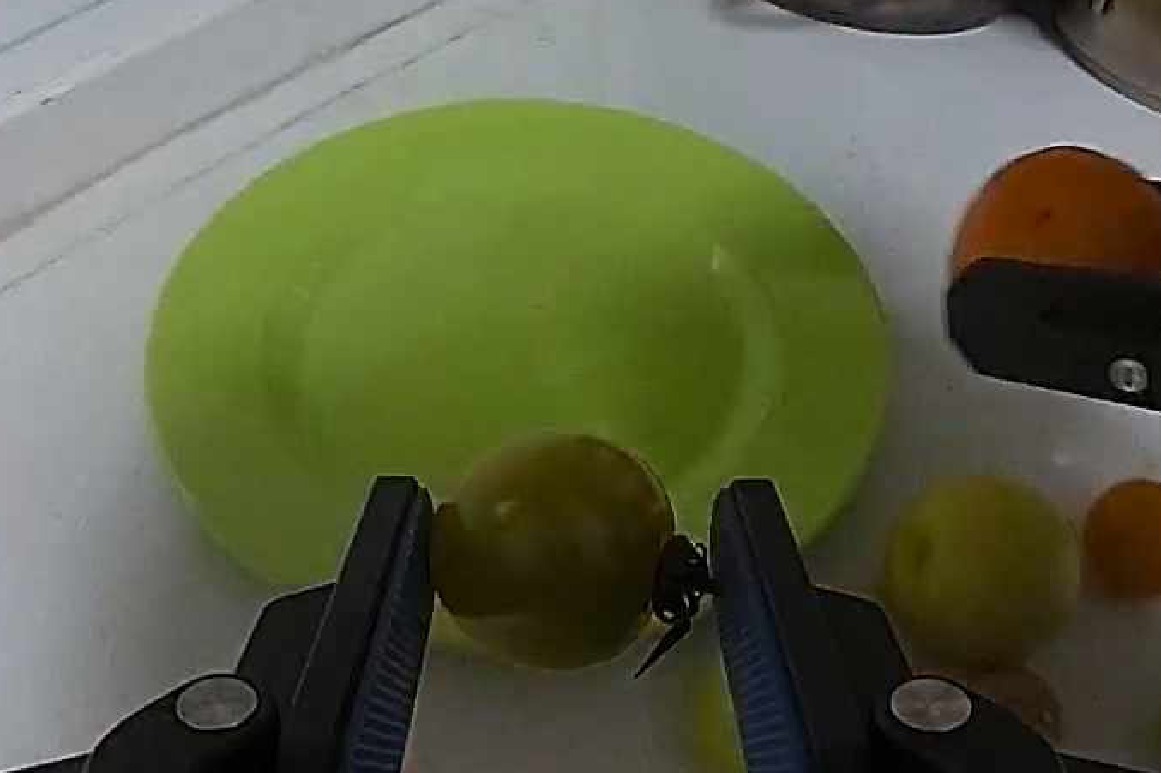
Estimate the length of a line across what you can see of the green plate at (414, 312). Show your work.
Actual size ≈ 22.3 cm
Opposite edges: (144, 364), (878, 301)
Apparent size = √((878 - 144)² + (364 - 301)²) = 737 px
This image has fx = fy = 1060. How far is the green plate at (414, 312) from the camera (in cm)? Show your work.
Distance = focal length · actual size / apparent size = 1060 · 22.3 / 737 = 32.1 cm
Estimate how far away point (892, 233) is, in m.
0.375
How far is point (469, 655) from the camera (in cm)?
24.5
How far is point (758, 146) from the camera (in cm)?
41.5
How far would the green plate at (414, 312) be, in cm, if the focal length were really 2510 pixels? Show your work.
Distance = focal length · actual size / apparent size = 2510 · 22.3 / 737 = 75.9 cm
